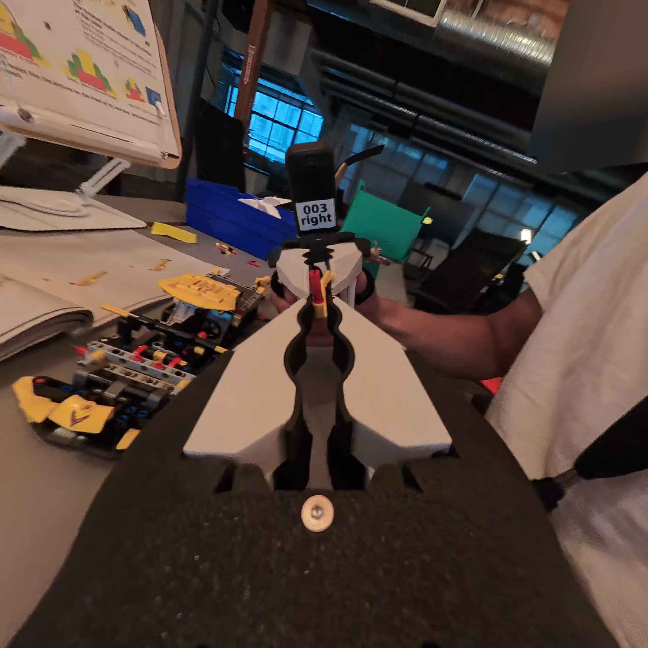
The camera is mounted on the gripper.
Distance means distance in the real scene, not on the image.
(1) Tell me how far it is between the point at 41,13 and the point at 305,368.
Solution: 516 mm.
(2) Find the distance between the point at 27,258 and the camera.
Solution: 299 mm.
(3) which one closer to camera, the point at 188,208 or the point at 635,474?
Solution: The point at 635,474.
(4) What's the length of the vector from the point at 27,258 to the point at 524,404?
Solution: 556 mm.
(5) Please compare the point at 41,13 and the point at 69,433 and say which is nearer to the camera.
Solution: The point at 69,433.
(6) What depth does the camera see the point at 305,368 at?
Solution: 324 mm.
